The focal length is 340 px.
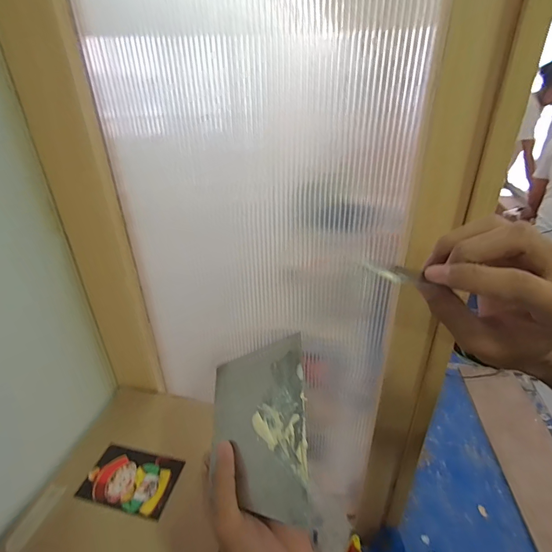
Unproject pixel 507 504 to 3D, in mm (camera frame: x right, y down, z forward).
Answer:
(1051, 1038, 1554)

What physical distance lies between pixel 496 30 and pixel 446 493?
1.87 metres

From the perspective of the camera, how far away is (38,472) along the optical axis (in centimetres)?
57.7

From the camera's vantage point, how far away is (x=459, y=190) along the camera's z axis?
1.129 ft

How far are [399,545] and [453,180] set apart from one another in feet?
2.18

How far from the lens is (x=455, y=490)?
5.226 ft

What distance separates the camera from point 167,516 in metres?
0.43

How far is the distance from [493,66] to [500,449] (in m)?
2.05

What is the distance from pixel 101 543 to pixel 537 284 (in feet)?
1.70

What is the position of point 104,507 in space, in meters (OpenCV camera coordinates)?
(-0.223, 0.301, 0.445)

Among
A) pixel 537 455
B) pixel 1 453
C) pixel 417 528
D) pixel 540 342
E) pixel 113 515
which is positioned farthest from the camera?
pixel 537 455

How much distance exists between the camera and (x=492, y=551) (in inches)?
55.63

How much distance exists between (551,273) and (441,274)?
2.39 inches

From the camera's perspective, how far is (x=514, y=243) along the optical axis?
7.55 inches

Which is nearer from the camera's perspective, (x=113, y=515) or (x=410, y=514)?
(x=113, y=515)

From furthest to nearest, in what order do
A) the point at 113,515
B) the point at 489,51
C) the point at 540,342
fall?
the point at 113,515, the point at 489,51, the point at 540,342

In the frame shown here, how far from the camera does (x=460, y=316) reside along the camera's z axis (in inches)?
8.57

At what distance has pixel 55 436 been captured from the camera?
2.066 ft

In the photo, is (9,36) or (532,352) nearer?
(532,352)

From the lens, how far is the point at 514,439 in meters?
1.77

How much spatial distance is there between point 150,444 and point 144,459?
0.02 meters

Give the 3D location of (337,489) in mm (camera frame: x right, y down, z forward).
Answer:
(127, 441, 710)
